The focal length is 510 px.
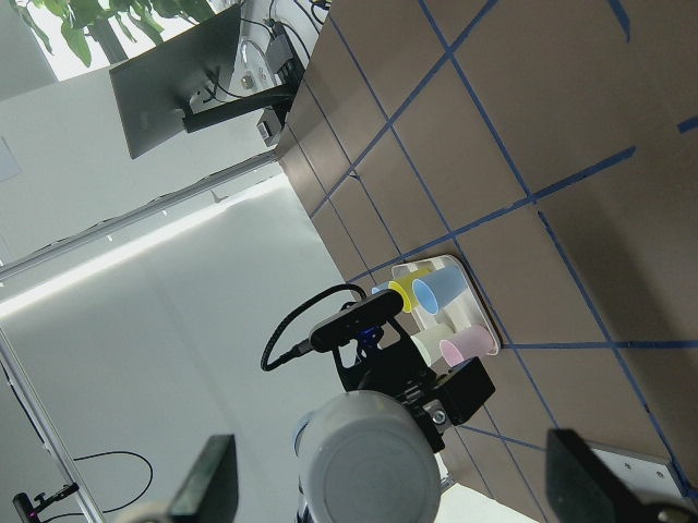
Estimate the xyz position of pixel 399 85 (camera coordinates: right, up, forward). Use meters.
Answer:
(0.082, 0.299, 0.860)

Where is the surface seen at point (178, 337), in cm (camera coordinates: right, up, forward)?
(-81.7, -35.8, 239.9)

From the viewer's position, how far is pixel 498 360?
101.4cm

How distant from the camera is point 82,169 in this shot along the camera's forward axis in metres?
2.351

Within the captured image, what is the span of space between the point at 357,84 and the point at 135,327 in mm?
1827

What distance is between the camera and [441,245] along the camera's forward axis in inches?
39.15

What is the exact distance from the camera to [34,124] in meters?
2.313

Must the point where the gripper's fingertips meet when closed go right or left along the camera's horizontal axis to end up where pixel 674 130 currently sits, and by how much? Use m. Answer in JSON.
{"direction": "right", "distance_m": 0.308}

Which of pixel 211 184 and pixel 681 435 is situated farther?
pixel 211 184

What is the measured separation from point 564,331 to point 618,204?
0.266m

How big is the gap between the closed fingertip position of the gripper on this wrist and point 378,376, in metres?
0.252

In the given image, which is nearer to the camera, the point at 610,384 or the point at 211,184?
the point at 610,384

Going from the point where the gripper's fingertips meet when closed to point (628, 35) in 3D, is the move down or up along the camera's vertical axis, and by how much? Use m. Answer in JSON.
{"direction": "up", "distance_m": 0.280}

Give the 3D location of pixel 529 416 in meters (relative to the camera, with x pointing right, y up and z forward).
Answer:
(0.358, -0.312, 1.018)

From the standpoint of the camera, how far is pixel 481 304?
96.5cm

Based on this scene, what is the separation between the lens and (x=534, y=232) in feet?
2.448

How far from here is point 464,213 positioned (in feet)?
2.875

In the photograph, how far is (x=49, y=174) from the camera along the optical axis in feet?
7.559

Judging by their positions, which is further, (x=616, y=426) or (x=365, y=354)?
(x=616, y=426)

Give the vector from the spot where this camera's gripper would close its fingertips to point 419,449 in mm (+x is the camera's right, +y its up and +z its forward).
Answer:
(31, -60, 156)

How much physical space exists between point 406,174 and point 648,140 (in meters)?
0.498

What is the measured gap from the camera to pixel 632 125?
0.537m

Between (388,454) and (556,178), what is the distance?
481 millimetres

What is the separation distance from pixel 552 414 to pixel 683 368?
34.7 cm

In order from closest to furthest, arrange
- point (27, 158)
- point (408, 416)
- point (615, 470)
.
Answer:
point (408, 416)
point (615, 470)
point (27, 158)

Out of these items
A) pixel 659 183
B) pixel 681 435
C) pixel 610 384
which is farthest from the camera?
pixel 610 384

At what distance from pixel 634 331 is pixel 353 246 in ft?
2.694
